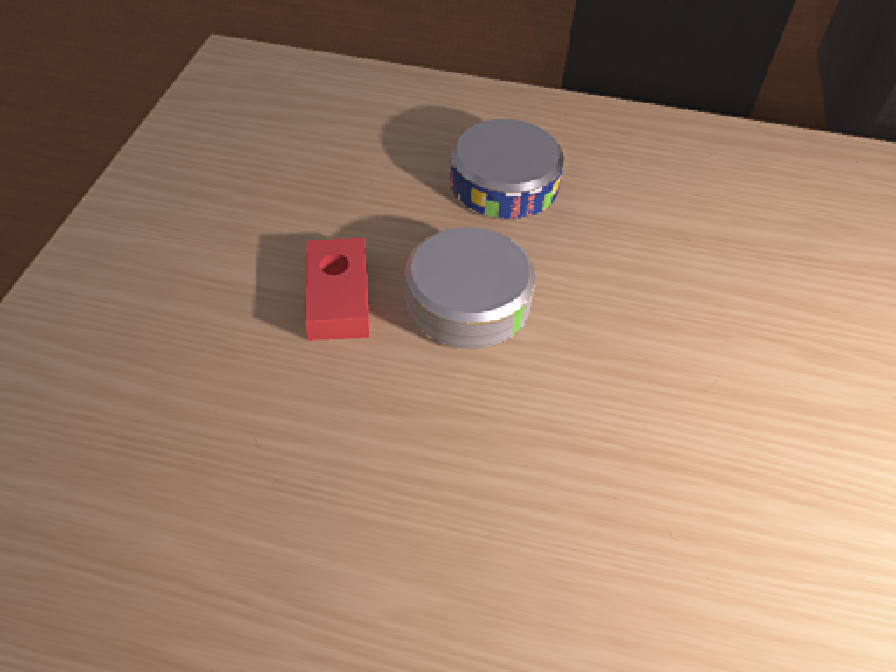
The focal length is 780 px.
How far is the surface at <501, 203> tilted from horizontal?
90 degrees
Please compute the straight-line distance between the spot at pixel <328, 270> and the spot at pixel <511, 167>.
15 cm
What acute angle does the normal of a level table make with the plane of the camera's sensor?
51 degrees
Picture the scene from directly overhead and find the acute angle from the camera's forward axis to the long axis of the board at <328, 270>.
8 degrees
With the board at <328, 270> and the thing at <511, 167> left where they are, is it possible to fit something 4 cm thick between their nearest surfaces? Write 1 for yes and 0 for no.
1
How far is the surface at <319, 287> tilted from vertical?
90 degrees
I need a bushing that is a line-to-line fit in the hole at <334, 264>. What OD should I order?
2 cm
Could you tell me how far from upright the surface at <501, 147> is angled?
90 degrees
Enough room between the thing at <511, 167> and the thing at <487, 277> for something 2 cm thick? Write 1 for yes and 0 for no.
1
